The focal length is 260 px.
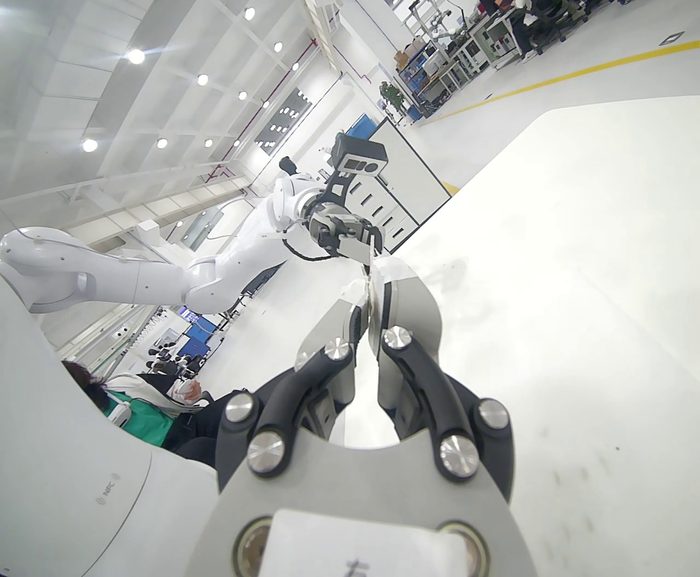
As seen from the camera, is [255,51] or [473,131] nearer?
[473,131]

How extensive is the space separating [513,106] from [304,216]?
3.732 m

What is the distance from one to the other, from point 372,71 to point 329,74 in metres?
1.019

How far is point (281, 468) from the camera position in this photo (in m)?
0.053

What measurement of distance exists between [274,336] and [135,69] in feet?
13.336

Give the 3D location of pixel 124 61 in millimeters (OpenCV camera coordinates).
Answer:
(-2908, -2678, 2860)

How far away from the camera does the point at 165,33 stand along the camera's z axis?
3030 mm

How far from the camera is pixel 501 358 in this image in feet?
0.817

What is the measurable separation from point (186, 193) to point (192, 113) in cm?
177.3

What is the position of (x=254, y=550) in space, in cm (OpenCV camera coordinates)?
(-1.9, 5.1, 4.3)

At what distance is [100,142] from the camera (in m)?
3.393

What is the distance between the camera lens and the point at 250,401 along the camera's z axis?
2.73 inches

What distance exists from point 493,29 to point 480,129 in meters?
2.633

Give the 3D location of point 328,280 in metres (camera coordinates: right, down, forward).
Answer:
(-0.380, 0.073, 3.880)

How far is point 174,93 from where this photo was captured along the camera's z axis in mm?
3949

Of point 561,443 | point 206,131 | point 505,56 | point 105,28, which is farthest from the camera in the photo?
point 206,131

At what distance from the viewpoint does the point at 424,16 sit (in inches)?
199.72

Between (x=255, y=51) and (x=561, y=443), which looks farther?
(x=255, y=51)

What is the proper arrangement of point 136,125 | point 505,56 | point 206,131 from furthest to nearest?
point 206,131, point 505,56, point 136,125

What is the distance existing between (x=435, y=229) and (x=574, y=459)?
0.447 metres

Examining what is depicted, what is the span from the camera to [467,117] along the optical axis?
407.3 cm

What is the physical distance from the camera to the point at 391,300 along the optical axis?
10.4cm

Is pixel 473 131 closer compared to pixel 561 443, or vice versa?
pixel 561 443
